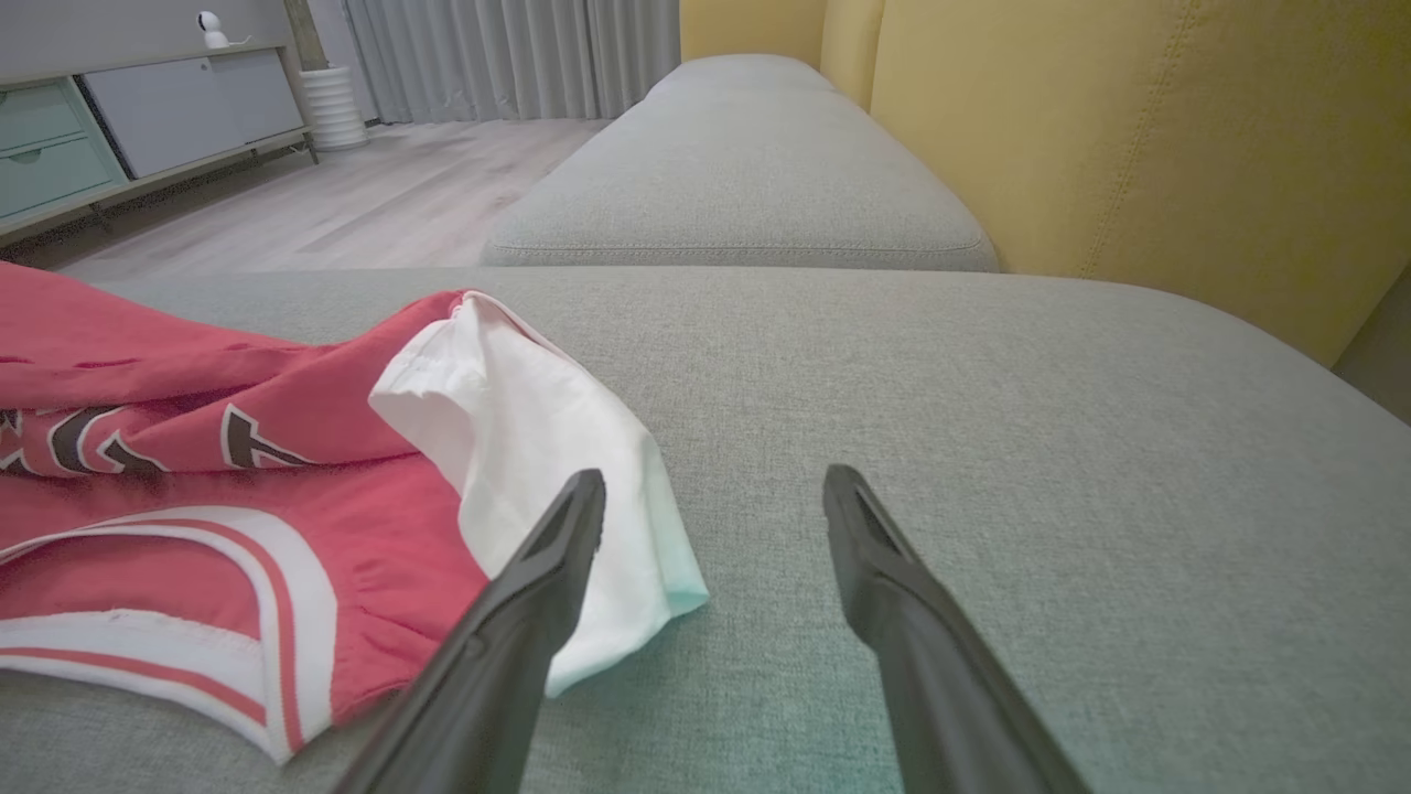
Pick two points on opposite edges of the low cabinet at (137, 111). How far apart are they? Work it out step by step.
Real size ≈ 37.3 cm
Edges: (126, 64), (155, 182)
Size in pixels = √((155 - 126)² + (182 - 64)²) = 122 px
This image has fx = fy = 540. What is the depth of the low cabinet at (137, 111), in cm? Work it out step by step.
Depth = focal length × real size / size in pixels = 540 × 37.3 / 122 = 165.1 cm
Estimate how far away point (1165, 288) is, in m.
0.45
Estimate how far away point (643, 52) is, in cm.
307.2
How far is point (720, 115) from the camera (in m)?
0.97
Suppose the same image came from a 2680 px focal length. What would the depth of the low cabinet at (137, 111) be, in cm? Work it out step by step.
Depth = focal length × real size / size in pixels = 2680 × 37.3 / 122 = 819.4 cm
